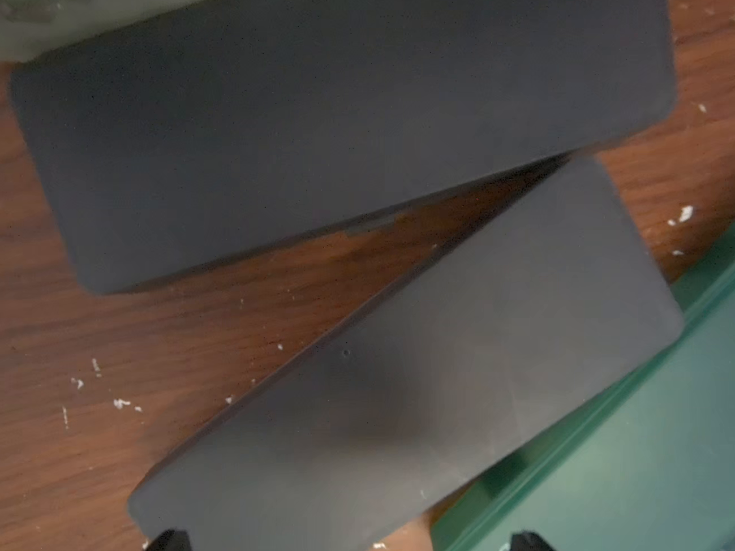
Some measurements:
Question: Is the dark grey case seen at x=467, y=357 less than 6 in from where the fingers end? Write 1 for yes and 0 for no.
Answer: 1

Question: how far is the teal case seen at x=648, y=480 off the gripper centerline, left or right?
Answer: Right by 4.2 in

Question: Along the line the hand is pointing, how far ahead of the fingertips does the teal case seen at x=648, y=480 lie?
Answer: 1.3 in

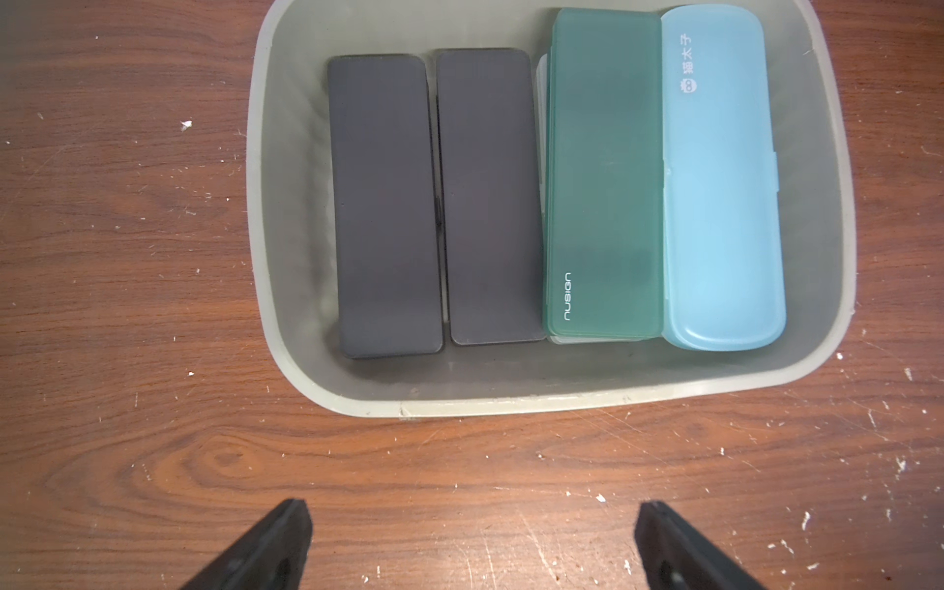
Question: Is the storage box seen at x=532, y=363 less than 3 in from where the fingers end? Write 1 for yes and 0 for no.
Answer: 0

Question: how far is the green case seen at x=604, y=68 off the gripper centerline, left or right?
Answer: Right by 3.4 in

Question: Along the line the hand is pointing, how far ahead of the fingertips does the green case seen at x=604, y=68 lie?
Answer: 7.8 in

